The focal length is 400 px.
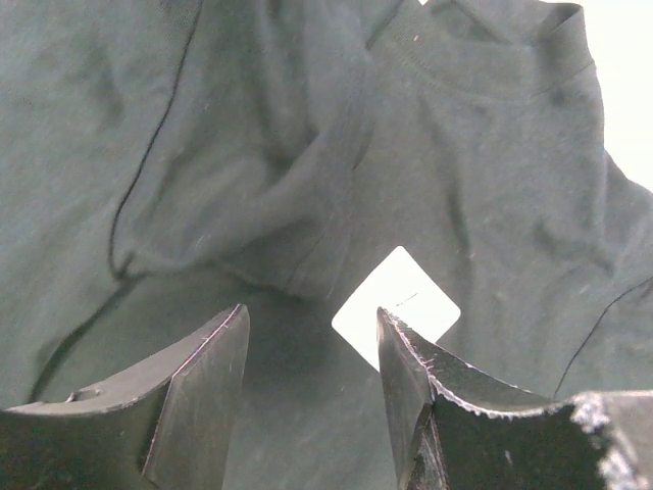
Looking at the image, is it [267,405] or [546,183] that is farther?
[546,183]

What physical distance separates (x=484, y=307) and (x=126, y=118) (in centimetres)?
18.7

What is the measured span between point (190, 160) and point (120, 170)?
1.07 inches

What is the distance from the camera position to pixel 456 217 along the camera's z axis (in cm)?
20.2

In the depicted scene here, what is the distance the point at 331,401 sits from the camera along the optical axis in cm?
18.1

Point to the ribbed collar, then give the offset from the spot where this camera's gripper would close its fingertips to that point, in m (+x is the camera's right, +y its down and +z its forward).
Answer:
(480, 62), offset (0.085, -0.122, 0.059)

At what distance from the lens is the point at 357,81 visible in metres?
0.188

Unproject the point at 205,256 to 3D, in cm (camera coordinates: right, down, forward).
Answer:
(-5.4, 0.4, 16.7)

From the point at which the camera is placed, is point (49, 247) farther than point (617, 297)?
No

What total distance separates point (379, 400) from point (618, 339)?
6.03 inches

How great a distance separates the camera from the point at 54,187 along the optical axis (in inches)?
5.98

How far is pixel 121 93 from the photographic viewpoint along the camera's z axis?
0.159 meters

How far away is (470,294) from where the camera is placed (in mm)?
203

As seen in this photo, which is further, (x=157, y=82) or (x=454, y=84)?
(x=454, y=84)

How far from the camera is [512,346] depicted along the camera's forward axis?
0.684 ft

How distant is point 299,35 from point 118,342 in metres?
0.153

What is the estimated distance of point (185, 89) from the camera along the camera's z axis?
0.544 feet

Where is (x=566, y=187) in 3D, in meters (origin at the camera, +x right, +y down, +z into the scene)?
(0.130, -0.034, 0.219)

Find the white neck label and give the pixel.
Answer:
(395, 306)
